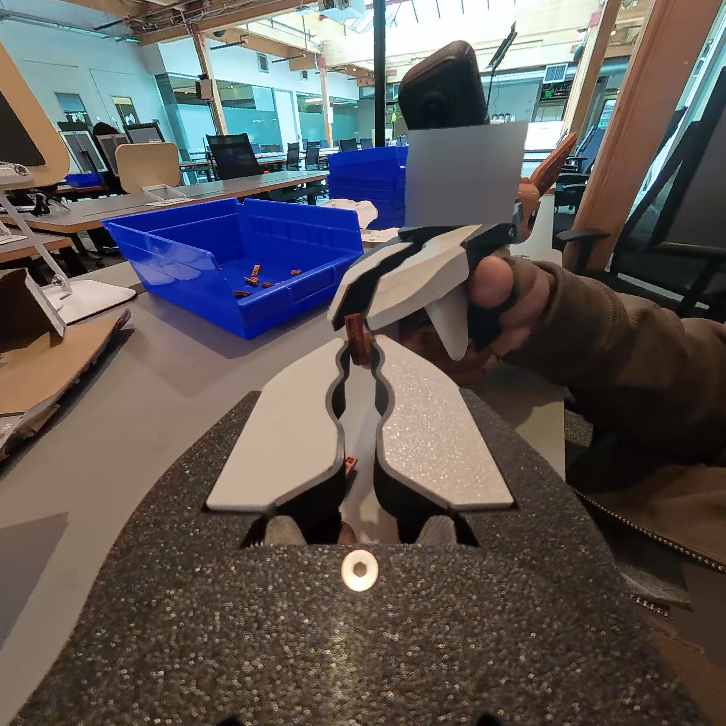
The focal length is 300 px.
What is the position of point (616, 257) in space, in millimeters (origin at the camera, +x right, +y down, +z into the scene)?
(1166, -485, 1399)

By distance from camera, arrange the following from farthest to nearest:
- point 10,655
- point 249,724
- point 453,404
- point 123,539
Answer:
point 10,655 → point 453,404 → point 123,539 → point 249,724

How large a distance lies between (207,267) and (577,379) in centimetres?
34.4

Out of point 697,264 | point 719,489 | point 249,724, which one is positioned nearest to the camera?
point 249,724

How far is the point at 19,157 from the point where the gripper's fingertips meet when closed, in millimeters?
593

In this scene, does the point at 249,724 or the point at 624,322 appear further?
the point at 624,322

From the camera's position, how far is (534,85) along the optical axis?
4.96 meters

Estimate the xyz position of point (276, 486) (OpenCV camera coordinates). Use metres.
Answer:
(-0.019, 0.027, 0.067)

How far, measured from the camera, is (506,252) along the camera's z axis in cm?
19.2

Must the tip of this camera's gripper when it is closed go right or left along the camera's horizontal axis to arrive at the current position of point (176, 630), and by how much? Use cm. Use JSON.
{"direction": "left", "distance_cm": 2.6}

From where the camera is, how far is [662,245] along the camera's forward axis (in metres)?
0.67

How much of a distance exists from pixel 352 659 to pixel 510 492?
43 millimetres

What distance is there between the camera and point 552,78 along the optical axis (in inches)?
190.54

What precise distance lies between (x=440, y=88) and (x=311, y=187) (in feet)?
10.61

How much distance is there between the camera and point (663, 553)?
0.583ft

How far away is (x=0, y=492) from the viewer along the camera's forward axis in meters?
0.20

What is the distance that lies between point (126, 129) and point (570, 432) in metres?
2.92

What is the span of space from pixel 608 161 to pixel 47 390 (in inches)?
72.78

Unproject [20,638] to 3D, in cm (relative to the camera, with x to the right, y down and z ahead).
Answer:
(-15.8, 12.7, 14.0)

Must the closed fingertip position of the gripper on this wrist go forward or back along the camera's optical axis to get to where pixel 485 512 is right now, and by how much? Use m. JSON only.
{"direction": "back", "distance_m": 0.082}

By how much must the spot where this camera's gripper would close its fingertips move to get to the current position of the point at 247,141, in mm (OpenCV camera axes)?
(-1112, -2126, 2789)

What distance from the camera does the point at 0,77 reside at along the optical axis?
0.39 meters

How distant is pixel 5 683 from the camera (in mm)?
128

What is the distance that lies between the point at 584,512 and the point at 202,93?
21.324ft

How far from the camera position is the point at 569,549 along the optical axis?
56 mm

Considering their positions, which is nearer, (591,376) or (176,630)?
(176,630)
